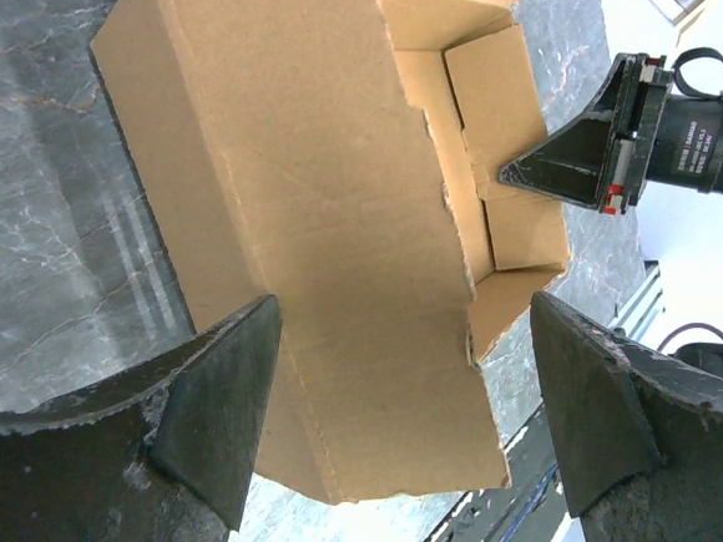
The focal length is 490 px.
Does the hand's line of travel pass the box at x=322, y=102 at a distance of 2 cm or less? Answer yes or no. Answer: no
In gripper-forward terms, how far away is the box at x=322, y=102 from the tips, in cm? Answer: 3.6
